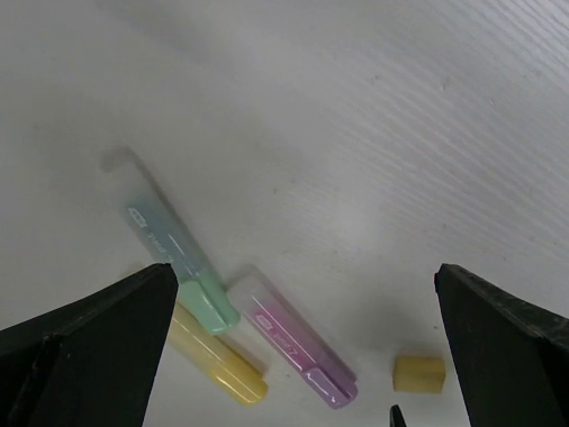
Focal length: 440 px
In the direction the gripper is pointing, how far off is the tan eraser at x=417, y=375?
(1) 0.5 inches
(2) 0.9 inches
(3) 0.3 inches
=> (2) 0.9 inches
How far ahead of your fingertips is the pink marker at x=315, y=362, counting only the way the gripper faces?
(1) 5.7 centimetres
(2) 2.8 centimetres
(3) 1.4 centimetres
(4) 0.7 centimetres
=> (2) 2.8 centimetres
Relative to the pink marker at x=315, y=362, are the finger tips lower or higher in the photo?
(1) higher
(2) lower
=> (1) higher
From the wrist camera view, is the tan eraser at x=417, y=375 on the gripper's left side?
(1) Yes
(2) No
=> (2) No
